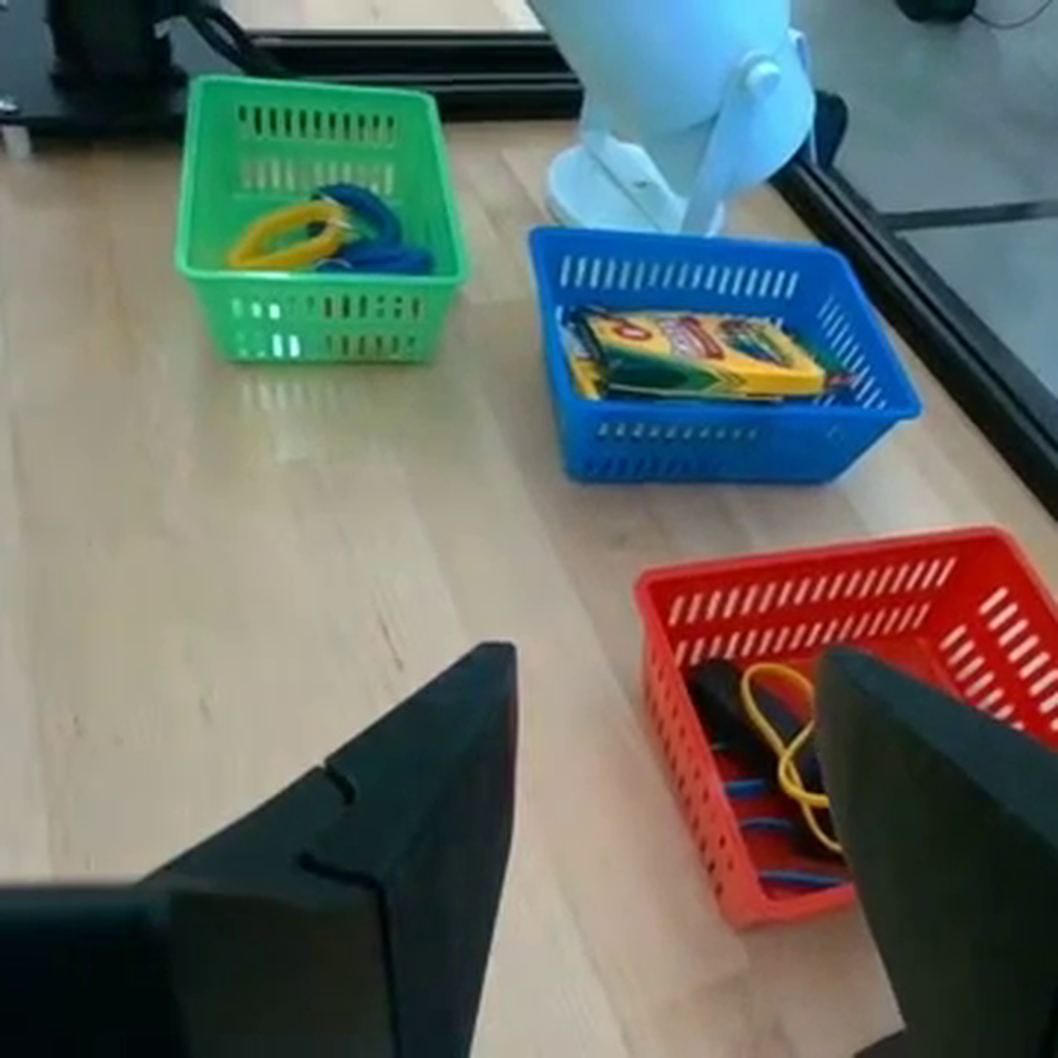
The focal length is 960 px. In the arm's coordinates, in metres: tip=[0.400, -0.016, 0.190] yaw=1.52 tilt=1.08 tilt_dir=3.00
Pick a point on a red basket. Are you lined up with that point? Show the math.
Red basket: at (938, 615)
Going straight down, the gripper lands: below the picture
Error right in the picture ≈ 0.161 m
Error up in the picture ≈ 0.161 m
Picture right, in the arm's axes = (cos(yaw), sin(yaw)) = (cos(1.52), sin(1.52)) = (0.051, 0.999)
Picture up, in the arm's axes = (-sin(yaw), cos(yaw)) = (-0.999, 0.051)
Move = error right × picture right + error up × picture up = 0.161 × (0.051, 0.999) + 0.161 × (-0.999, 0.051) = (-0.153, 0.169) m
New position = tip + move = (0.400, -0.016) + (-0.153, 0.169) = (0.247, 0.153) m
Length of the move = √((-0.153)² + 0.169²) = 0.228 m
Lined up (within 0.02 m)? 0.228 ≥ 0.02, so no
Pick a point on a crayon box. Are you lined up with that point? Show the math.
Crayon box: at (712, 354)
Going straight down, the gripper lands: below the picture
Error right in the picture ≈ 0.071 m
Error up in the picture ≈ 0.272 m
Picture right, in the arm's axes = (cos(yaw), sin(yaw)) = (cos(1.52), sin(1.52)) = (0.051, 0.999)
Picture up, in the arm's axes = (-sin(yaw), cos(yaw)) = (-0.999, 0.051)
Move = error right × picture right + error up × picture up = 0.071 × (0.051, 0.999) + 0.272 × (-0.999, 0.051) = (-0.268, 0.085) m
New position = tip + move = (0.400, -0.016) + (-0.268, 0.085) = (0.132, 0.069) m
Length of the move = √((-0.268)² + 0.085²) = 0.281 m
Lined up (within 0.02 m)? 0.281 ≥ 0.02, so no
